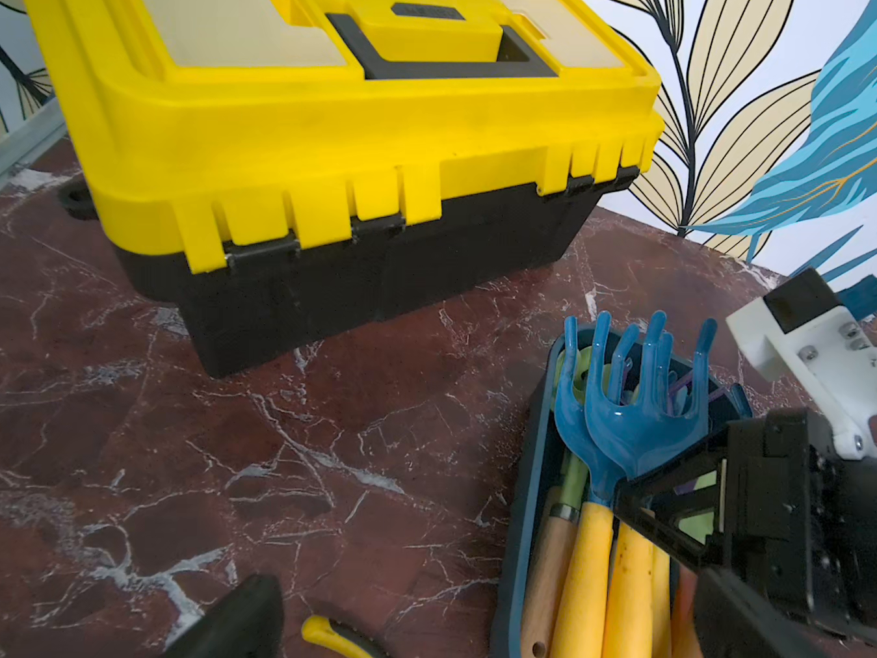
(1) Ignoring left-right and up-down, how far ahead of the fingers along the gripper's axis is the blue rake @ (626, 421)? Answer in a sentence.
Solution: The forward distance from the fingertips along the gripper's axis to the blue rake @ (626, 421) is 15.5 cm.
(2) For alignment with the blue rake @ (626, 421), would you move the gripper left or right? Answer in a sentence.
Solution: To line up with the blue rake @ (626, 421), the gripper must shift right.
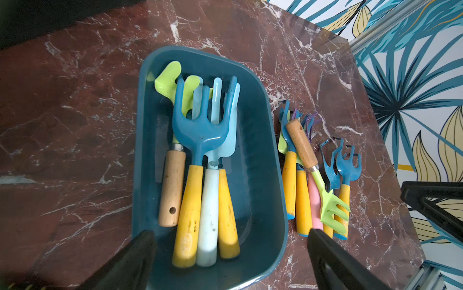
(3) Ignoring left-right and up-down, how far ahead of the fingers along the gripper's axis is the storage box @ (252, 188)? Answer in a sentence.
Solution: The forward distance from the fingertips along the gripper's axis to the storage box @ (252, 188) is 13.4 cm.
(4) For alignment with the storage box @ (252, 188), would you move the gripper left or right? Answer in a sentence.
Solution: To line up with the storage box @ (252, 188), the gripper must shift right.
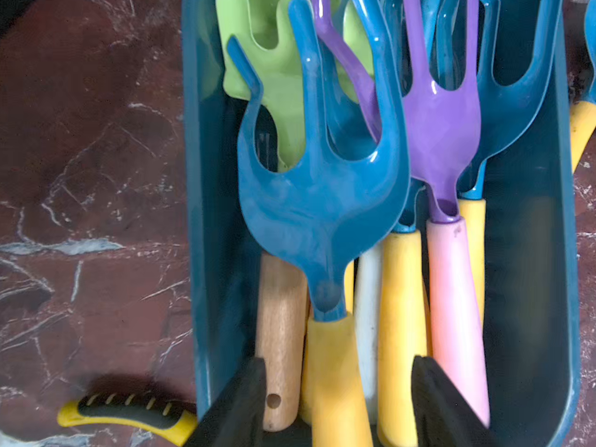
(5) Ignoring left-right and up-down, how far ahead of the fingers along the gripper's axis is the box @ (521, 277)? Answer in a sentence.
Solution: The forward distance from the fingertips along the gripper's axis to the box @ (521, 277) is 6.7 cm.
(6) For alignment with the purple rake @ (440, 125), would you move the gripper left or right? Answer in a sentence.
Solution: To line up with the purple rake @ (440, 125), the gripper must shift right.
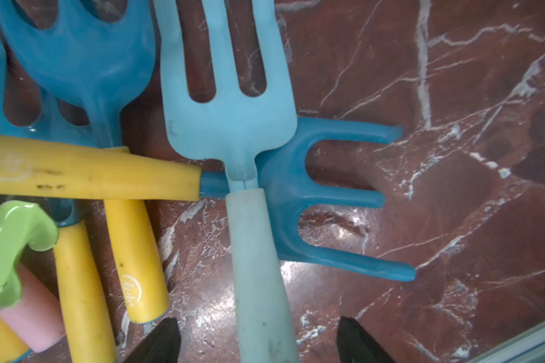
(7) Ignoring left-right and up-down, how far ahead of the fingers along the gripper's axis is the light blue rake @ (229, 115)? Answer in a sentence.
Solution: The forward distance from the fingertips along the gripper's axis to the light blue rake @ (229, 115) is 5.4 cm.
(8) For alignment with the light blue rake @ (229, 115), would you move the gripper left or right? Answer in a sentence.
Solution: To line up with the light blue rake @ (229, 115), the gripper must shift left.
